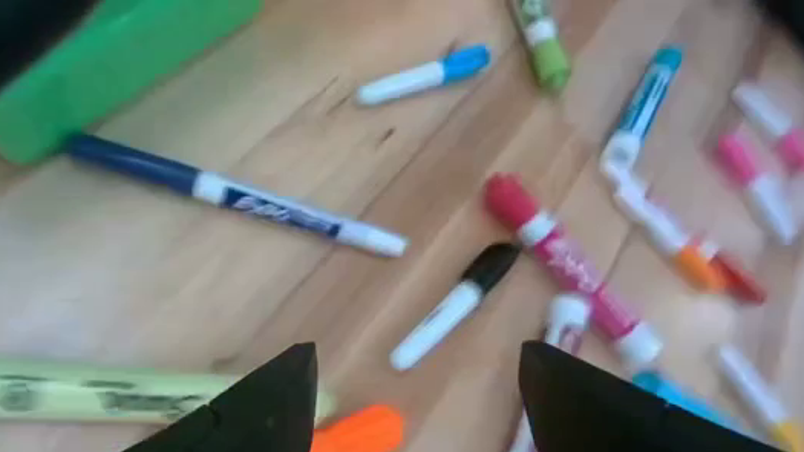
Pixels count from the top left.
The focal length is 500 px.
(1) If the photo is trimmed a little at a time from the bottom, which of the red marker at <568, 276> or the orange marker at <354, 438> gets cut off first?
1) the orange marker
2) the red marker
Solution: 1) the orange marker
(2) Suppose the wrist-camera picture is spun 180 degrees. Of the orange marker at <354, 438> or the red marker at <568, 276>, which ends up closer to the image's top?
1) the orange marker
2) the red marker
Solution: 1) the orange marker
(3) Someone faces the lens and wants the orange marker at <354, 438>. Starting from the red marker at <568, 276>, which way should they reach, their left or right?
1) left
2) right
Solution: 2) right
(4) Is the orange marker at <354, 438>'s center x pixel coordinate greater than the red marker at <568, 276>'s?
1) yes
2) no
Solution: 2) no
